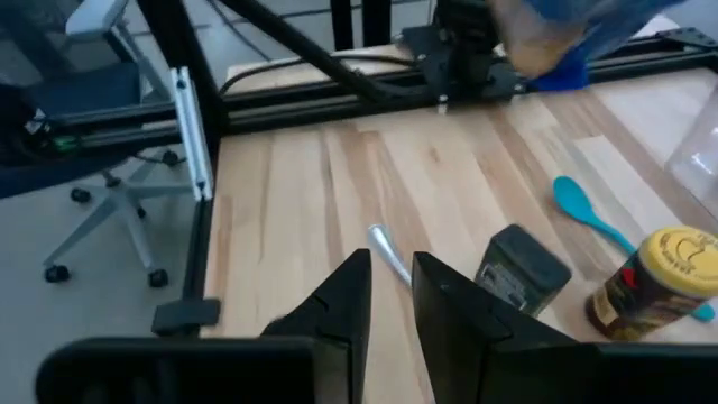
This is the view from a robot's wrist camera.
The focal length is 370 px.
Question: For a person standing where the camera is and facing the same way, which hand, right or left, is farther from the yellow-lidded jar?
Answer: left

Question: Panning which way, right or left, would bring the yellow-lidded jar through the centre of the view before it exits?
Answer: right

